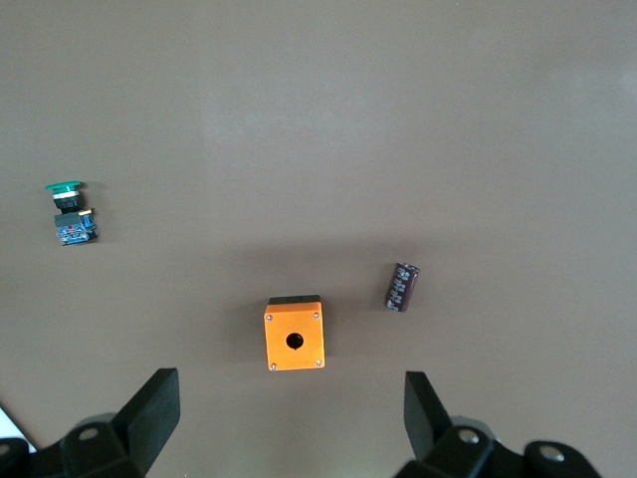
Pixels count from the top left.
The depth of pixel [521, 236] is 53.1 cm.
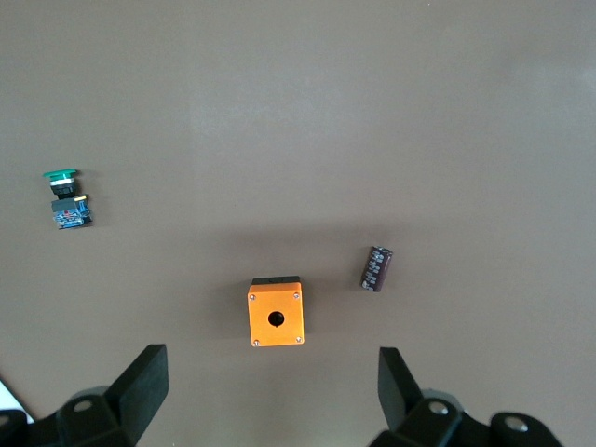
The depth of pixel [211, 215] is 51.7 cm.
